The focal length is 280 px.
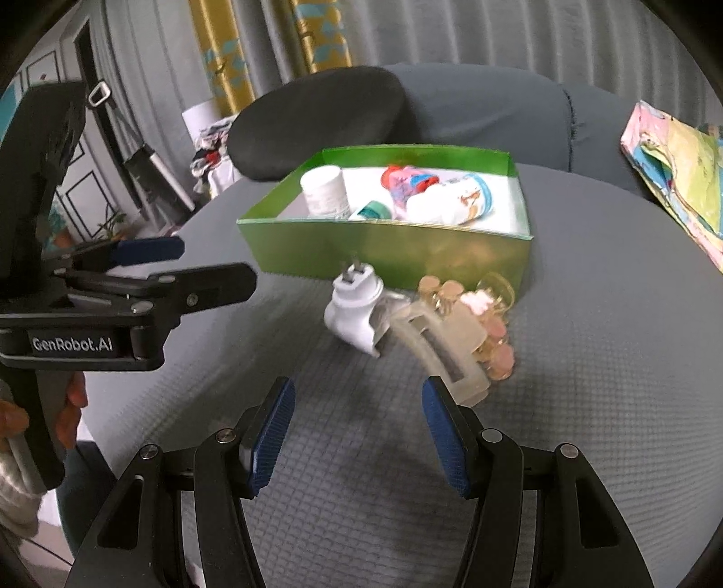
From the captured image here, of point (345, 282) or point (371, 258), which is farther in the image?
point (371, 258)

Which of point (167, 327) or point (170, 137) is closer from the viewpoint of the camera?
point (167, 327)

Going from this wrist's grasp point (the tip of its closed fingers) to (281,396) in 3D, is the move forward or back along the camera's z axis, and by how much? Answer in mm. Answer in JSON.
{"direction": "back", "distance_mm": 32}

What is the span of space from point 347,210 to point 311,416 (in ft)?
0.696

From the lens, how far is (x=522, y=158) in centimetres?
44.6

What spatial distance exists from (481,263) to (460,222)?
0.108 metres

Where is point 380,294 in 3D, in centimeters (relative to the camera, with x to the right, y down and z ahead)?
(1.4, -1.1, 19.5)

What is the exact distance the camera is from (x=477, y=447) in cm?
6.9

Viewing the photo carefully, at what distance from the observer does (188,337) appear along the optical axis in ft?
0.835

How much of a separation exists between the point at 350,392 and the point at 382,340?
0.049 meters

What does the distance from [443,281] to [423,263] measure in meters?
0.024

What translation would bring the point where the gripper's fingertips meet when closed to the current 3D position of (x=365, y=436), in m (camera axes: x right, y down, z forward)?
(0.003, 0.044, 0.036)

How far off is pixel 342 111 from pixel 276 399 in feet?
1.575

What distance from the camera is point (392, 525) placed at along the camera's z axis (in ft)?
0.405

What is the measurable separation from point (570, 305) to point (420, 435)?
175 millimetres

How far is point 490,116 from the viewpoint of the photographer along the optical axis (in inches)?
16.57

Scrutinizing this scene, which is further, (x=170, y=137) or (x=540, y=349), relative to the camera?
(x=170, y=137)

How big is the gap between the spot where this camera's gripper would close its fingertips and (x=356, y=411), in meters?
0.059

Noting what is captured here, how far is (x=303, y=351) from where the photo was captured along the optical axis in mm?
220

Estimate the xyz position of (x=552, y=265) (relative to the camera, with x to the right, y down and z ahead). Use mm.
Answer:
(198, -45, 234)

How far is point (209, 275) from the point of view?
0.336 feet

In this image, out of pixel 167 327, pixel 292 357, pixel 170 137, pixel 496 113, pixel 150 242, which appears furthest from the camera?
pixel 170 137

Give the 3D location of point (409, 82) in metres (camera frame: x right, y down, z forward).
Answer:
(0.105, -0.478, 0.438)

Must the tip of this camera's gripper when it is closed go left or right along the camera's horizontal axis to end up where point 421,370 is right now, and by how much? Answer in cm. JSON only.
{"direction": "right", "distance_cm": 4.3}

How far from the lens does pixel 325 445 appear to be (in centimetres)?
16.5

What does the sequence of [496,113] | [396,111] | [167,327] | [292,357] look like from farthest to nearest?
[496,113]
[396,111]
[292,357]
[167,327]

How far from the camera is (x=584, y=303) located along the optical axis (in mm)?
196
